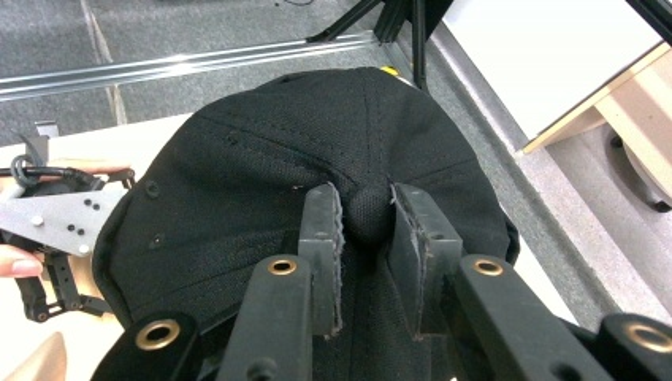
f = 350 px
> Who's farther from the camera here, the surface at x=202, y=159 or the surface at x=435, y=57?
the surface at x=435, y=57
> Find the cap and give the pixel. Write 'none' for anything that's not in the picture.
x=317, y=150
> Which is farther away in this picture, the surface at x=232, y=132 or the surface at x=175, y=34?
the surface at x=175, y=34
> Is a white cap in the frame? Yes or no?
no
